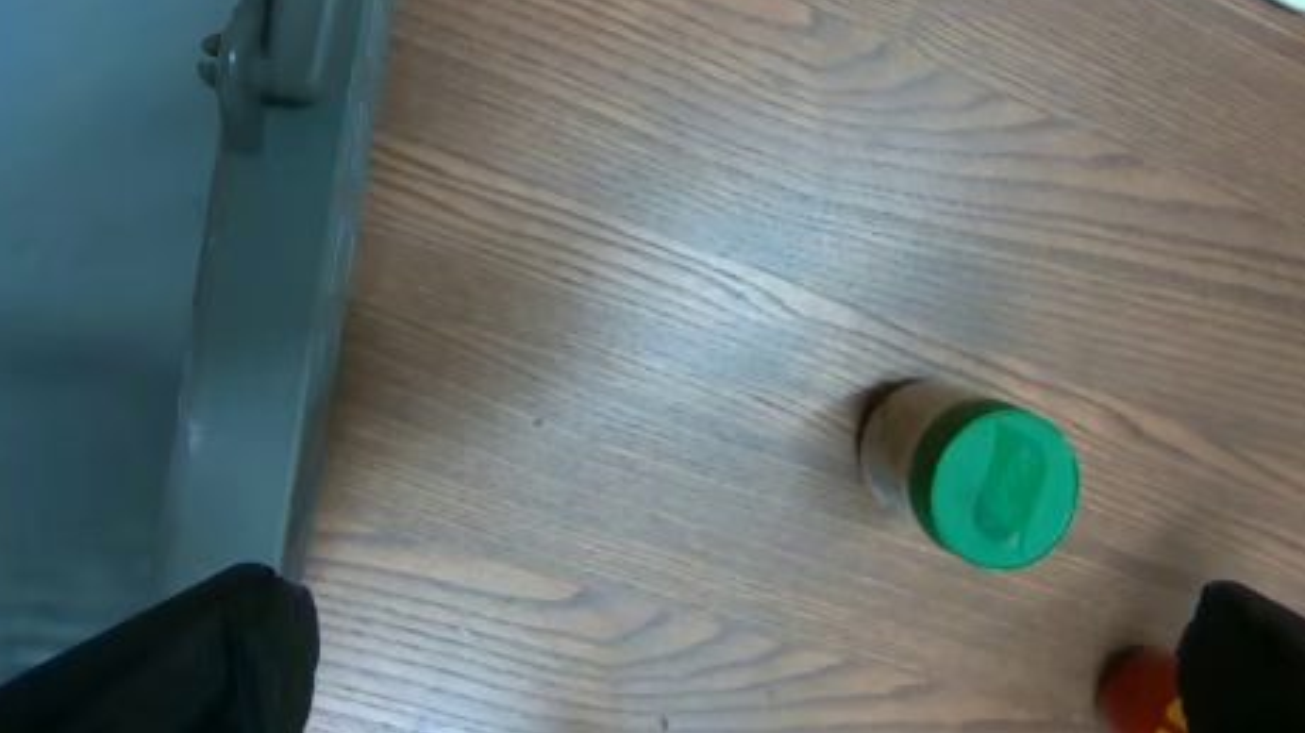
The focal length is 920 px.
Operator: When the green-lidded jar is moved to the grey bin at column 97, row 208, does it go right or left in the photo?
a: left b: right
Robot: a
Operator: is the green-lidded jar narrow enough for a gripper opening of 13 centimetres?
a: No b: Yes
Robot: b
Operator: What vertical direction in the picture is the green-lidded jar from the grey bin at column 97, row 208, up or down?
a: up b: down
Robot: b
